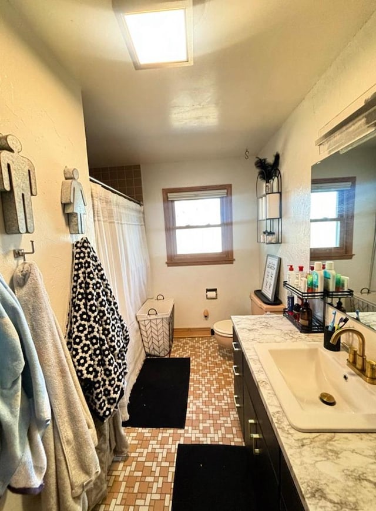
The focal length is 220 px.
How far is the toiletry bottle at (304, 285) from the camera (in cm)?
146.8
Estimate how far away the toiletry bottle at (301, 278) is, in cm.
152.9
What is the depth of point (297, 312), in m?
1.545
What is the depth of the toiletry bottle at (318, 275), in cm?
139.0
